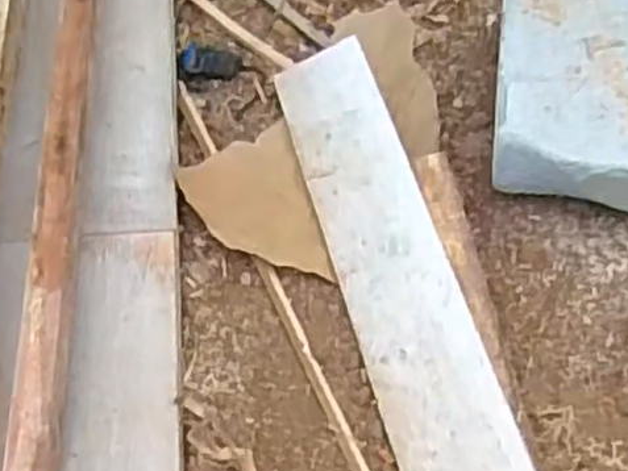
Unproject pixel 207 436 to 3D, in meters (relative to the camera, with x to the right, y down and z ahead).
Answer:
(-0.105, 0.194, 0.869)

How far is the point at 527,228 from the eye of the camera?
99.8cm

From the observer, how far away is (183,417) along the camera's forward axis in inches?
34.25

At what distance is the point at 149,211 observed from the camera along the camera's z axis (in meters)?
0.98

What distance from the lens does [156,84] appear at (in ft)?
3.56

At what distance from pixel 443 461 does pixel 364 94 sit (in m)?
0.44

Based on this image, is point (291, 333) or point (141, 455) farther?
point (291, 333)

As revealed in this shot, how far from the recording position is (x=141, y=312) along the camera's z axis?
917 millimetres

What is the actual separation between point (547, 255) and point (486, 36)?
0.32m

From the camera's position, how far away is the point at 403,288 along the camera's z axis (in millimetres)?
949

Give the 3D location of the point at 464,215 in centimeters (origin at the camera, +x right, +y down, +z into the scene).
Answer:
(15.9, -2.3, 97.5)

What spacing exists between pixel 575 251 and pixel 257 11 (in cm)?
55.8

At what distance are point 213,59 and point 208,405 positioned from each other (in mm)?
463

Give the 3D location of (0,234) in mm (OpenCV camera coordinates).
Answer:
(-340, -1, 946)

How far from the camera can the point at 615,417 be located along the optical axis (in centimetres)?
91.1

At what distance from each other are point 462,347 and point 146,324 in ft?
1.04

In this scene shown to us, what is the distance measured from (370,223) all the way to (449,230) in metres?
0.09

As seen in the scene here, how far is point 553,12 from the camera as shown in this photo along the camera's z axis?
989mm

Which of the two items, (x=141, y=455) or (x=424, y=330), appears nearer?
(x=141, y=455)

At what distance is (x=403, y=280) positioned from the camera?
37.46 inches
